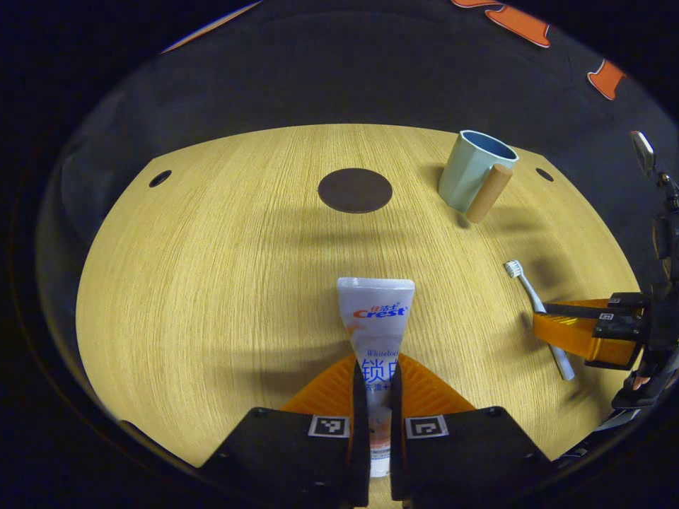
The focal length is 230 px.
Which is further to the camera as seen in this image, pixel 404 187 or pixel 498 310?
pixel 404 187

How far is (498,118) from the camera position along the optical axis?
0.355 meters

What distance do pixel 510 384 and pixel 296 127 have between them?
575mm

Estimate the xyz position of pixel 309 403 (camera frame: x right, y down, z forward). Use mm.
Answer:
(-16, 70, 75)

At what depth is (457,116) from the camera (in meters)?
0.379

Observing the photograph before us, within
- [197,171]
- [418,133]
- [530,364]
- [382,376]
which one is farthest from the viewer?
[418,133]

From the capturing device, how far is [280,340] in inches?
6.79

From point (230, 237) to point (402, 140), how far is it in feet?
1.151

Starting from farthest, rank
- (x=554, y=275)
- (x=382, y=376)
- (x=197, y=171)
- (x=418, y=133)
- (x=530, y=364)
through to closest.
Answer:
1. (x=418, y=133)
2. (x=197, y=171)
3. (x=554, y=275)
4. (x=530, y=364)
5. (x=382, y=376)

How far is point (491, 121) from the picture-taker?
1.223 ft

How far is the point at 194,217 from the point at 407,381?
0.307m

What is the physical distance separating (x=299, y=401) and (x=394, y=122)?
21.84 inches

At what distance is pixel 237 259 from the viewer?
0.217 meters

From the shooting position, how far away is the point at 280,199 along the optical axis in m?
0.264

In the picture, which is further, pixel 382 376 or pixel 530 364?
pixel 530 364

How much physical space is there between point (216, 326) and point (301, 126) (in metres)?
0.434

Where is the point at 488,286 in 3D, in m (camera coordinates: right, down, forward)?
(0.154, 0.038, 0.197)

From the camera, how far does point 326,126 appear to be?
399 mm

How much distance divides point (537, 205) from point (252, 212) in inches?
17.98

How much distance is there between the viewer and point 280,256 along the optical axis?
218mm

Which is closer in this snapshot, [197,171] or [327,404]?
[327,404]

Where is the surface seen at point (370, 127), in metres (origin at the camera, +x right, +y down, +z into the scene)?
(0.053, -0.299, 0.399)

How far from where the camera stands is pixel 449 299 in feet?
0.627
